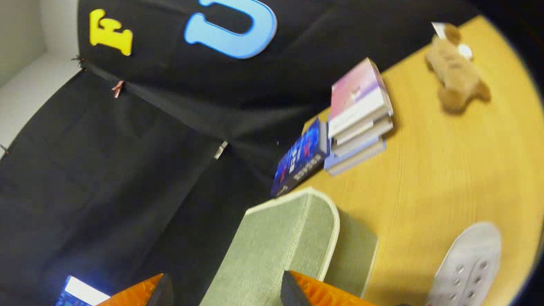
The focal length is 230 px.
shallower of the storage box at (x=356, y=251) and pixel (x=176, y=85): the storage box at (x=356, y=251)
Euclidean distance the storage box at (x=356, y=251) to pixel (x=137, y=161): 109 centimeters
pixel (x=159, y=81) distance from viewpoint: 109 centimeters
